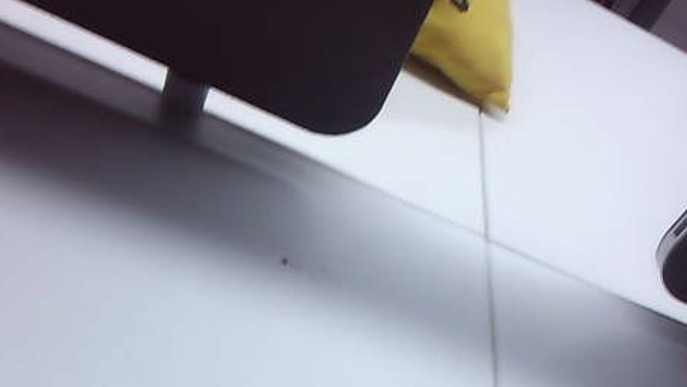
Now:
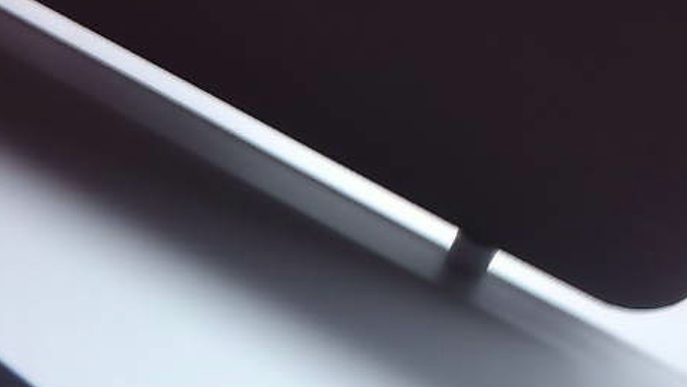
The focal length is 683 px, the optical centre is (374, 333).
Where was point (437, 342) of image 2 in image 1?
[159, 177]
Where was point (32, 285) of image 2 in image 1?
out of view
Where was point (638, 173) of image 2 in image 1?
[313, 2]
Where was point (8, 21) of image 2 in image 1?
out of view
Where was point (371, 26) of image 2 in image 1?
out of view
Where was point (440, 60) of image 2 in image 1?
out of view
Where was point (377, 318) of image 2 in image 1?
[94, 158]
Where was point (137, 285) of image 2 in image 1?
out of view
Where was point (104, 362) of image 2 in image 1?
out of view
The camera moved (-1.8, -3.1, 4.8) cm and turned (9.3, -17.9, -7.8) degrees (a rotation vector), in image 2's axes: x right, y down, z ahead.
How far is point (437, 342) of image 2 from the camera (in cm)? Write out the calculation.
Same point in image 1: (159, 177)
Lens distortion: small
With the camera's turn undone = (159, 177) rotated by (-9.3, 17.9, 7.8) degrees = (395, 283)
Shift in y = 283 - 342 = -59 px
Pixels from centre = 283 - 333 = -50 px
Depth = (focal length * move down - pixels from centre * move ahead) / shift = (683 * (-3.1) - (-50) * 4.8) / (-59) = (-2117.3 - (-240)) / (-59) = -1877.3 / (-59) = 31.8 cm
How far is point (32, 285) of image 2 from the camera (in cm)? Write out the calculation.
Same point in image 1: out of view, so can't triangulate
Estimated depth: about 27.8 cm
